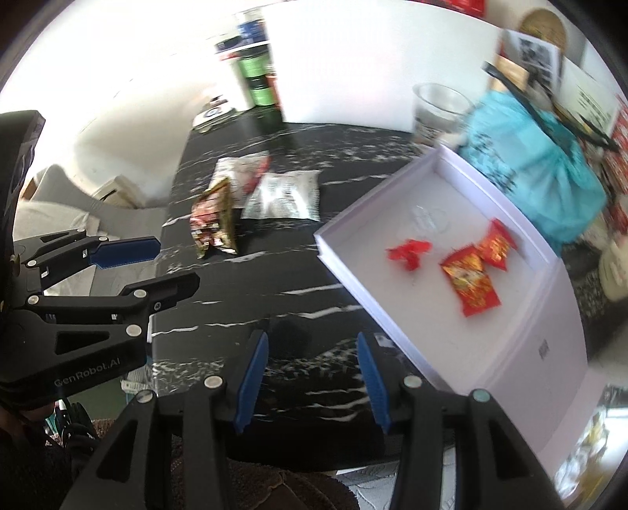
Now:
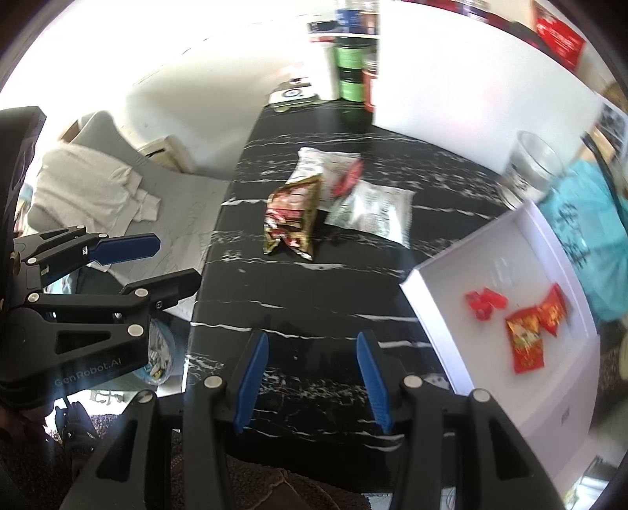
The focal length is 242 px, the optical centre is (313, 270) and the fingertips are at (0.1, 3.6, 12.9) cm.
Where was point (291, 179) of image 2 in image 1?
[209, 188]
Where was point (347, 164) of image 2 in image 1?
[257, 163]
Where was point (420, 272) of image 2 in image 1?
[322, 238]
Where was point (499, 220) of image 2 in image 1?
[406, 170]
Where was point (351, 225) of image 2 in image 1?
[265, 214]
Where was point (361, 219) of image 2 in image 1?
[271, 206]
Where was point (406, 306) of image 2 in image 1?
[328, 275]
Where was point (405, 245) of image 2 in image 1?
[316, 219]
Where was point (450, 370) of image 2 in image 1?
[388, 328]
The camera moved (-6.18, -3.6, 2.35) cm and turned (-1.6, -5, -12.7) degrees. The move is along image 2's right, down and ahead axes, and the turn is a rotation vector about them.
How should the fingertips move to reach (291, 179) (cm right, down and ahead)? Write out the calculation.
In image 1: (209, 188)
Lens distortion: too large to triangulate
Depth ~ 29.4 cm
Right of the camera ~ -2.8 cm
Down from the camera ~ -11.6 cm
Offset = (right, down, depth) - fingertips = (-2.8, -11.6, 29.4) - (0.1, 3.6, 12.9) = (-2.9, -15.2, 16.5) cm
If I closed now, would that point be between the fingertips? no
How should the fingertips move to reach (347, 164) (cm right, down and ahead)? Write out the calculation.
In image 1: (257, 163)
Lens distortion: too large to triangulate
Depth ~ 29.8 cm
Right of the camera ~ 4.5 cm
Down from the camera ~ -14.0 cm
Offset = (right, down, depth) - fingertips = (4.5, -14.0, 29.8) - (0.1, 3.6, 12.9) = (4.4, -17.6, 16.9) cm
If I closed now, would that point be between the fingertips? no
